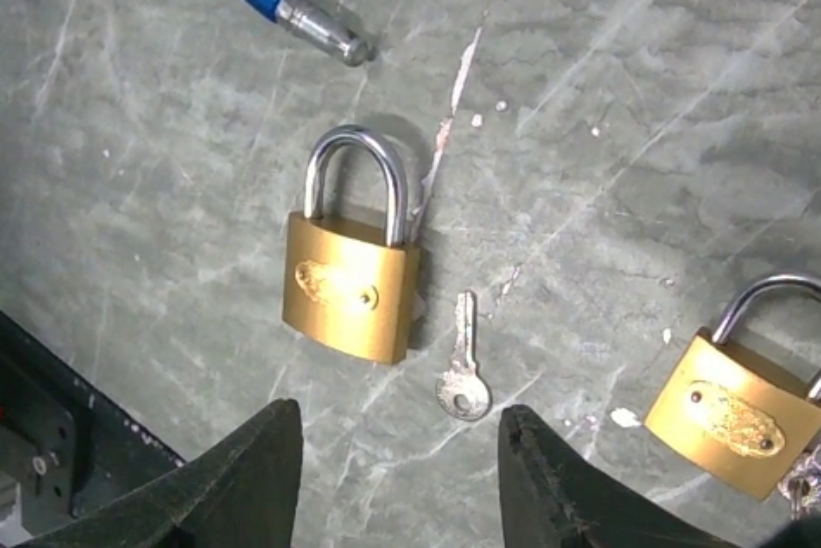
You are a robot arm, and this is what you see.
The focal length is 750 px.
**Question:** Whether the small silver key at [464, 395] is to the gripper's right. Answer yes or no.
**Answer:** Yes

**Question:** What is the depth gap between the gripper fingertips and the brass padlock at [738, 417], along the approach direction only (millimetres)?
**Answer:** 22 millimetres

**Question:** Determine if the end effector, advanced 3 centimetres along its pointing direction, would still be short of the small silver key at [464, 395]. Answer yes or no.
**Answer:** Yes

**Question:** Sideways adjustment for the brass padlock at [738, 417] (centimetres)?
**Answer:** Right 8.4 centimetres

